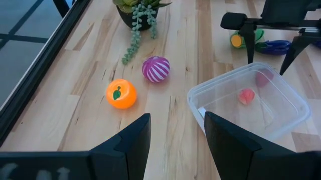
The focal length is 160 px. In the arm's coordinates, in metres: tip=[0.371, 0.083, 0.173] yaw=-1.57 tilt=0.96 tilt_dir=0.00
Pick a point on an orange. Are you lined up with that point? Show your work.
Orange: at (121, 93)
Spot straight below the gripper: (168, 168)
Offset right in the image ≈ -0.079 m
Offset up in the image ≈ 0.106 m
Image right, in the arm's axes = (cos(yaw), sin(yaw)) = (cos(-1.57), sin(-1.57)) = (0.001, -1.000)
Image up, in the arm's axes = (-sin(yaw), cos(yaw)) = (1.000, 0.001)
Move = offset right · image right + offset up · image up = -0.079 · (0.001, -1.000) + 0.106 · (1.000, 0.001) = (0.106, 0.079) m
New position = tip + move = (0.371, 0.083) + (0.106, 0.079) = (0.477, 0.162) m
Distance to move = √(0.106² + 0.079²) = 0.132 m
Lined up (within 0.02 m)? 0.132 ≥ 0.02, so no
